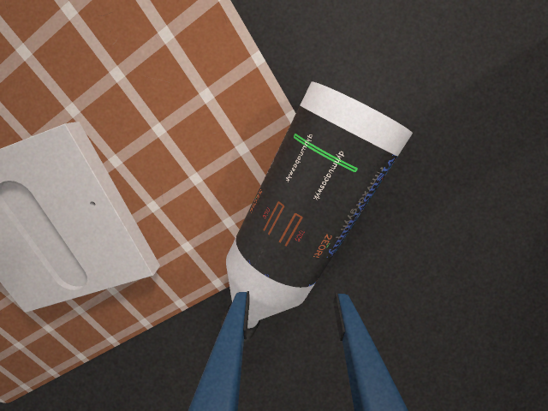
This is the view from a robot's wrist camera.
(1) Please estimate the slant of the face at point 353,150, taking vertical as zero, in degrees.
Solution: Approximately 88 deg
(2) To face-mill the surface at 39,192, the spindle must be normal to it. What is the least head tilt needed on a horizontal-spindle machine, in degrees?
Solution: Approximately 90 deg
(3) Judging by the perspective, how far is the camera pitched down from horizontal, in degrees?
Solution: Approximately 68 deg
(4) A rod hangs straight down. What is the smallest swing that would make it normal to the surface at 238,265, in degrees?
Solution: Approximately 50 deg
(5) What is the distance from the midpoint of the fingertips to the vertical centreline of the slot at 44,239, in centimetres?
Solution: Approximately 20 cm
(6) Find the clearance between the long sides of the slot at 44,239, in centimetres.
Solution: Approximately 3 cm
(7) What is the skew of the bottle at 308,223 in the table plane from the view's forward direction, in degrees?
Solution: Approximately 23 deg
